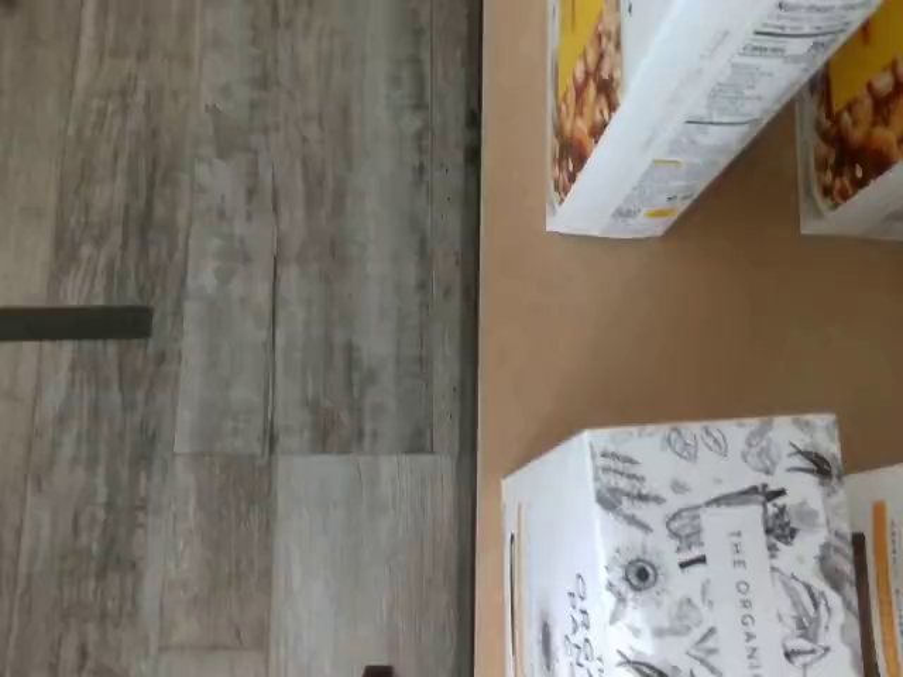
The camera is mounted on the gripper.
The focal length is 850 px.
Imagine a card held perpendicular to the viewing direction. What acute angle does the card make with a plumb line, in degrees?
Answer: roughly 76°
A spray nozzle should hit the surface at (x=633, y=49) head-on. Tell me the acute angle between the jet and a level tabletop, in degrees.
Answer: roughly 2°
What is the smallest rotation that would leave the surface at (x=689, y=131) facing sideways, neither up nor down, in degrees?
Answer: roughly 0°
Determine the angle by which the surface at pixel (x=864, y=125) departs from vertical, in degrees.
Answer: roughly 0°
